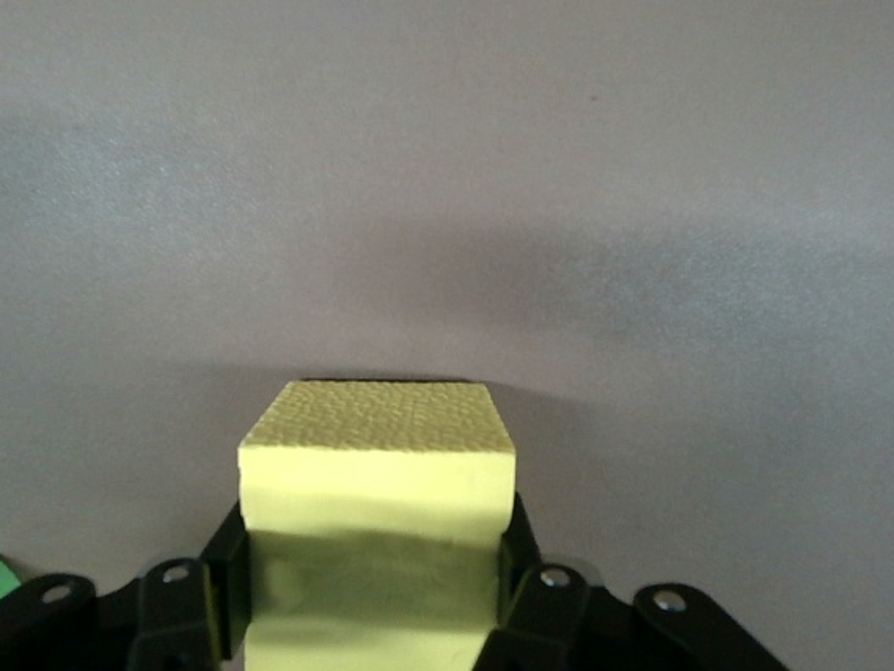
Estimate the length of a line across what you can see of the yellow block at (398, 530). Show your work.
True size ~ 5.5 cm
Edge pixels: (249, 530), (503, 530)
Size in pixels = 503 - 249 = 254 px
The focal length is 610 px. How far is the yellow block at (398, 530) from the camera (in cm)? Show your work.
Distance = focal length * true size / size in pixels = 610 * 5.5 / 254 = 13.2 cm
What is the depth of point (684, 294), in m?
0.190
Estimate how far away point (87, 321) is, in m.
0.188
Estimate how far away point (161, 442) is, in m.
0.193
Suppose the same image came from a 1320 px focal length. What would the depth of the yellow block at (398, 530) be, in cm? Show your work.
Distance = focal length * true size / size in pixels = 1320 * 5.5 / 254 = 28.6 cm
